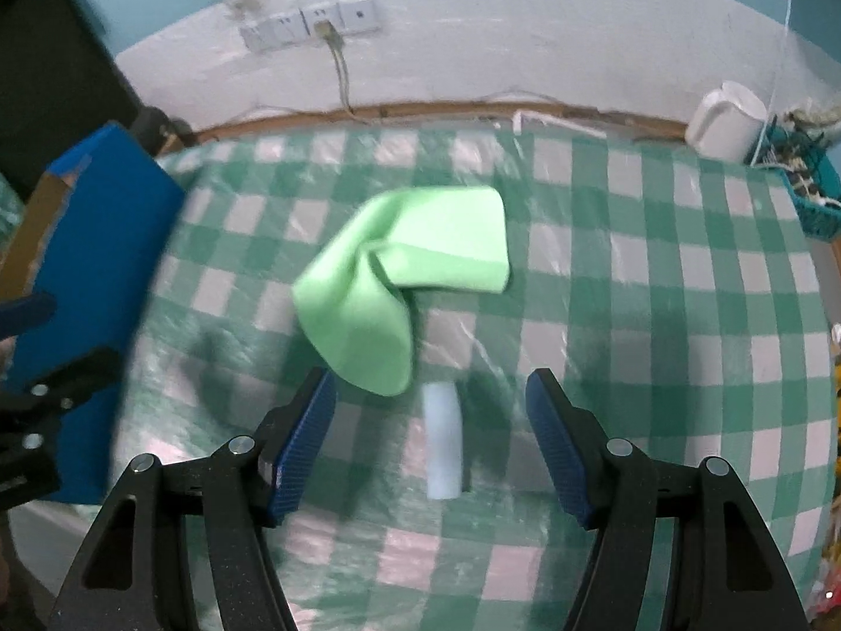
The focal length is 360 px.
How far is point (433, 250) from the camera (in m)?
0.242
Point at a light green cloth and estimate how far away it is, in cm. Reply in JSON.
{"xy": [444, 235], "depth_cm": 24.5}
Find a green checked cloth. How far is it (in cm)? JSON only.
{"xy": [662, 286], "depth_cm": 21.7}
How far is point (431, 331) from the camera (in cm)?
22.7
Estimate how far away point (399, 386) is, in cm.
21.3
